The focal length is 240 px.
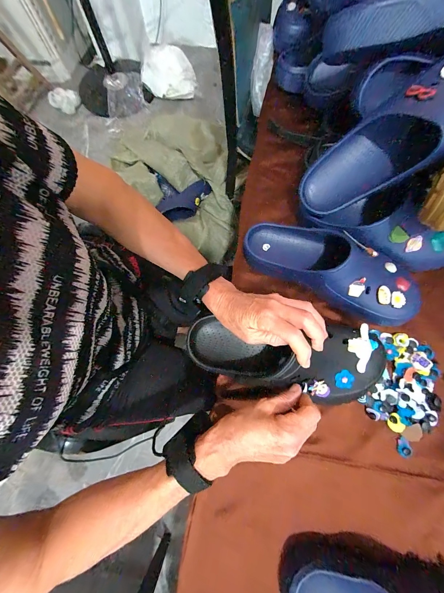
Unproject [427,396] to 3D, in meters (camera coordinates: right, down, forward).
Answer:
(0.305, 0.148, 0.358)

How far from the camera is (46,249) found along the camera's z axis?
206 millimetres

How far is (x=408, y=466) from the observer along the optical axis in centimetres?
33.9

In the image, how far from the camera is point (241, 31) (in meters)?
0.524

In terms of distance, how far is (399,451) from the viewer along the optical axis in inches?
13.54

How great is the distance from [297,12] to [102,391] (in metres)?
0.837

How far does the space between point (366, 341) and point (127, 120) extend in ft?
4.944

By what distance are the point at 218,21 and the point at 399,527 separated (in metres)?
0.928

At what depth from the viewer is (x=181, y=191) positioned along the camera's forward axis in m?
1.028

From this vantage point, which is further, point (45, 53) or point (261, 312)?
point (45, 53)

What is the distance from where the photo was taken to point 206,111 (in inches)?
54.86

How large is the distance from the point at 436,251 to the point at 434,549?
41.1 cm

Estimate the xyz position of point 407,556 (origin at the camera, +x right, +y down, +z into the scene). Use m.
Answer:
(0.236, 0.329, 0.305)

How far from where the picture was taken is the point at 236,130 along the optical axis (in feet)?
2.475

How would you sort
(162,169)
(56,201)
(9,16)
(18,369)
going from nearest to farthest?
1. (18,369)
2. (56,201)
3. (162,169)
4. (9,16)

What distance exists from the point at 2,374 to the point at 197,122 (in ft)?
3.803

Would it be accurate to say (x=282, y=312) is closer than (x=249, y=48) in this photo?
Yes

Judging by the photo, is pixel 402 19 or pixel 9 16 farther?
pixel 9 16

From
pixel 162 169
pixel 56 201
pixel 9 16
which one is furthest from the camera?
pixel 9 16

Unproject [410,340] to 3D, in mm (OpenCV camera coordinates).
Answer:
(297, 70, 380)

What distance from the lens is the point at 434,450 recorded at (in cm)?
34.4

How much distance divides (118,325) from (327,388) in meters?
0.331

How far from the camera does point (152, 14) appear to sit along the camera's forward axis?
1.359 m
